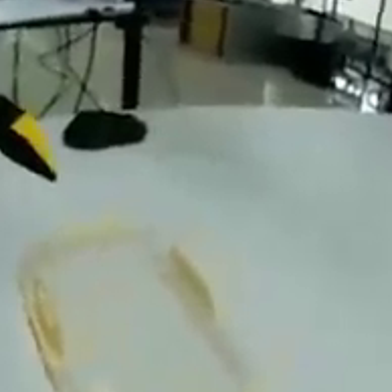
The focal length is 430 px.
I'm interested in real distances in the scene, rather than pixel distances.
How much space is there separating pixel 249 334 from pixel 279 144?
36.8 centimetres

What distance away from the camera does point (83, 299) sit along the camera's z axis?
0.894 feet

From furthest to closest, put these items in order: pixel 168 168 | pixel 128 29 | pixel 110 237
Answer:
pixel 128 29
pixel 168 168
pixel 110 237

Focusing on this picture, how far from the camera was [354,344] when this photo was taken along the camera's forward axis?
0.275 m

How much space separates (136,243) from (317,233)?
176mm

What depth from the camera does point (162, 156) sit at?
491 mm

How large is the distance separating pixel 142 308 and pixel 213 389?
0.249ft

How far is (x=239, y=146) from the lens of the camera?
1.820 feet

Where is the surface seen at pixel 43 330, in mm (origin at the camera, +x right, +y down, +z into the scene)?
(-94, 82, 241)

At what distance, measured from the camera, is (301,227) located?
15.78 inches

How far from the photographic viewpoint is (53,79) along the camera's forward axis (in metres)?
0.998

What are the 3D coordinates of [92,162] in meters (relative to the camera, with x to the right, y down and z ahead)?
(-0.112, -0.038, 0.458)

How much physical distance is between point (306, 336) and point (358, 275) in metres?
0.102

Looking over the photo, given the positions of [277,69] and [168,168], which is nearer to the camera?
[168,168]

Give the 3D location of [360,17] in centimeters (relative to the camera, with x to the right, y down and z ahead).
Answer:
(209.8, -229.9, 475.1)

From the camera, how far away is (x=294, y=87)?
4307 mm

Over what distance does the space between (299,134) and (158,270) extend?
414 millimetres

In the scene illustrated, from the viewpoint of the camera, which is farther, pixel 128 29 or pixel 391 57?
pixel 391 57

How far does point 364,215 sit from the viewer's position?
1.482ft

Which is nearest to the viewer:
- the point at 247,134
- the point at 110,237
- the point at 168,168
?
the point at 110,237

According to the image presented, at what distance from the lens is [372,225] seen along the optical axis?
1.428 feet

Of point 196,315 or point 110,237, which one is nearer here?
point 196,315
